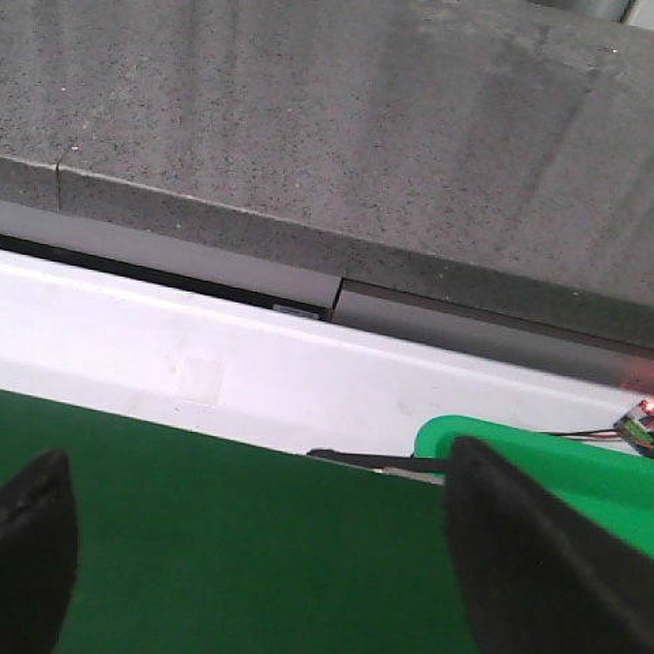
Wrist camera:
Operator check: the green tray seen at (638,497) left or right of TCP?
Right
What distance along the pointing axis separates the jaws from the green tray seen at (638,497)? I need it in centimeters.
28.5 centimeters
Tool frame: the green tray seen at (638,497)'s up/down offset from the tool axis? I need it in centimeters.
Down 20.5 centimeters
